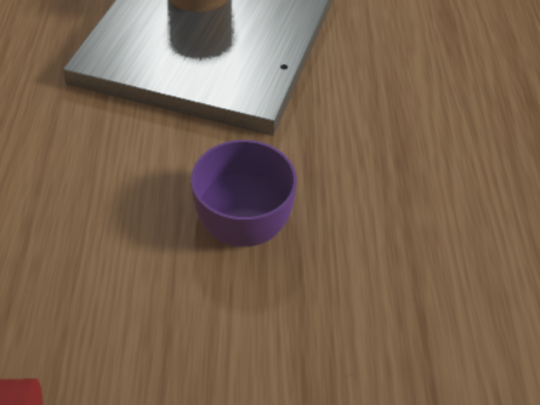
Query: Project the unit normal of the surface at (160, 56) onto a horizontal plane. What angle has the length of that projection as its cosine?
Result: 90 degrees
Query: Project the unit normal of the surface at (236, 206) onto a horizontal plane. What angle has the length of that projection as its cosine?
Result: 90 degrees
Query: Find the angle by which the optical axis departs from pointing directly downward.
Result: 39 degrees
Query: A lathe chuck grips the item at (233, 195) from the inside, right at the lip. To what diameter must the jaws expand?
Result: 2 inches
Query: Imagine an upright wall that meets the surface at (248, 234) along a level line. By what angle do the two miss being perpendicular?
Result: 84 degrees
